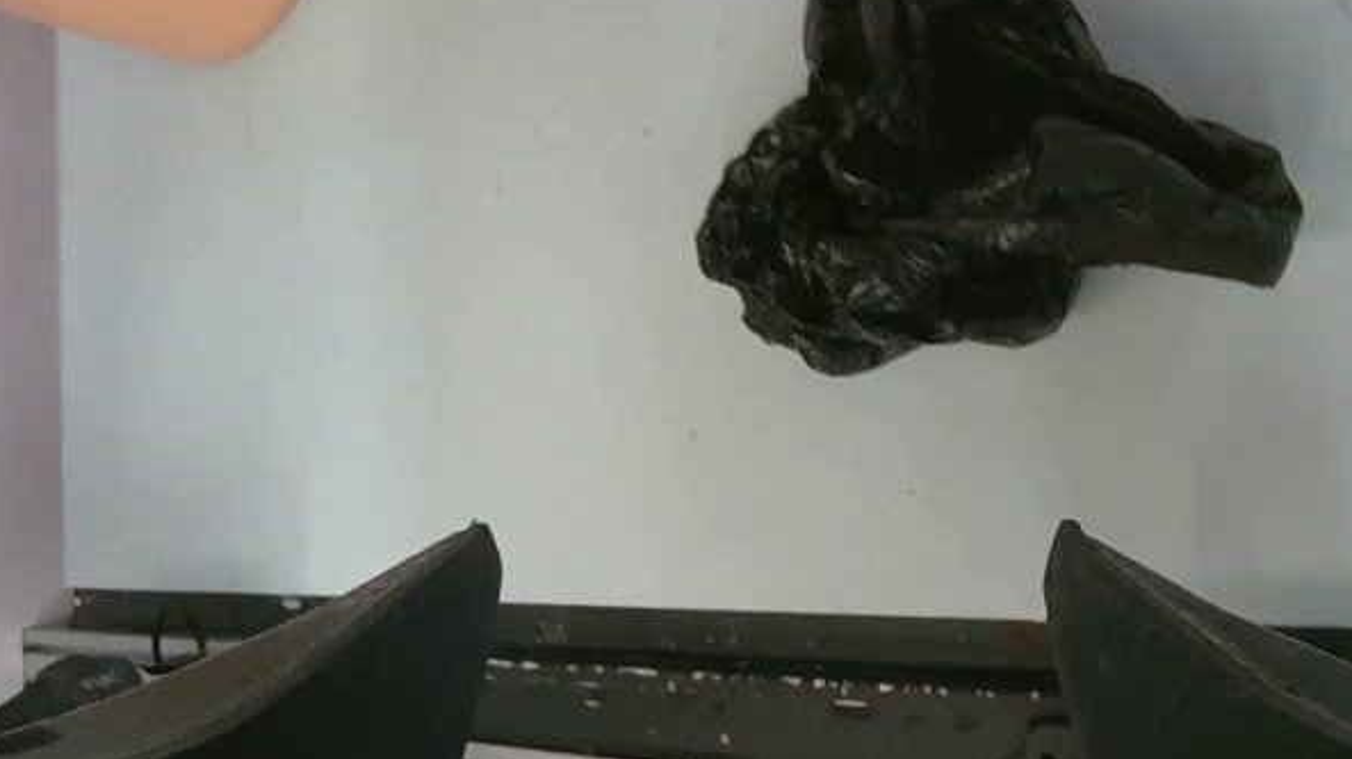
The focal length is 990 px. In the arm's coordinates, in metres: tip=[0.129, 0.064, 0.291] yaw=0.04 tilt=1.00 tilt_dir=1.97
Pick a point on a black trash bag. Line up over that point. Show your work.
Black trash bag: pixel (967, 169)
Going straight down, the gripper lands at: (1109, 491)
Gap right in the image: about -0.027 m
Gap up in the image: about 0.110 m
Image right, in the arm's axes = (cos(yaw), sin(yaw)) = (cos(0.04), sin(0.04)) = (0.999, 0.040)
Image up, in the arm's axes = (-sin(yaw), cos(yaw)) = (-0.040, 0.999)
Move = gap right * image right + gap up * image up = -0.027 * (0.999, 0.040) + 0.110 * (-0.040, 0.999) = (-0.031, 0.109) m
New position = tip + move = (0.129, 0.064) + (-0.031, 0.109) = (0.098, 0.173) m
Length of the move = sqrt((-0.031)^2 + 0.109^2) = 0.113 m
Lined up before the move (within 0.02 m)? 0.113 >= 0.02, so no
